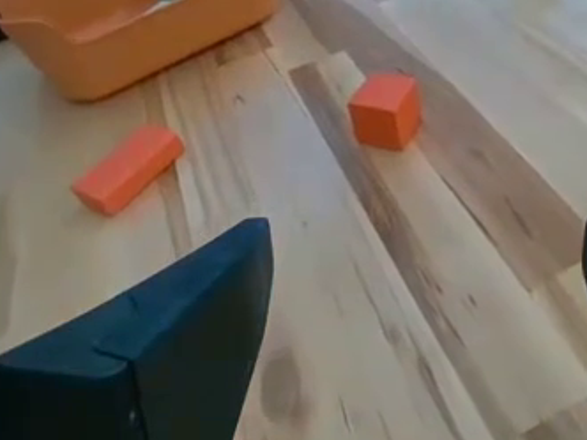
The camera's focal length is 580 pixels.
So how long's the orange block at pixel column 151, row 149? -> 6.3 cm
